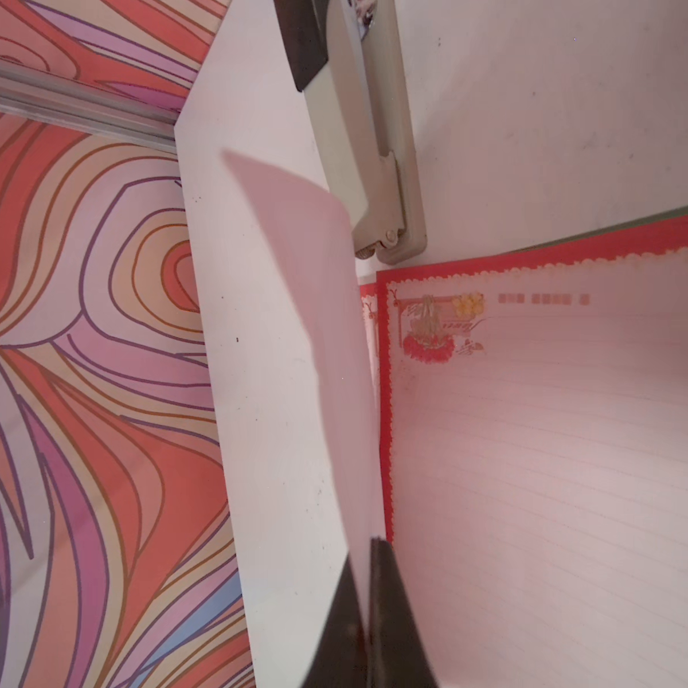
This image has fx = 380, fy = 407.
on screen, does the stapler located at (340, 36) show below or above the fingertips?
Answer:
above
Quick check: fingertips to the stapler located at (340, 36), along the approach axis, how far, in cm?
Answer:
18.0 centimetres
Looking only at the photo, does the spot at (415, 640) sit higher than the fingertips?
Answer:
no
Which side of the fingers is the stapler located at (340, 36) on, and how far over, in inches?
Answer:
left by 0.8 inches
